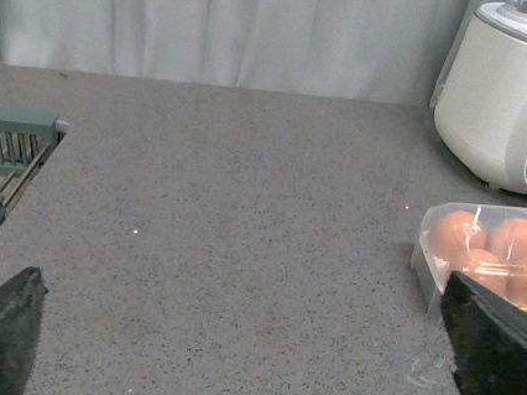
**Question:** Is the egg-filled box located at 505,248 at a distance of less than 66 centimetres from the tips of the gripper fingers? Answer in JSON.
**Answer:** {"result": true}

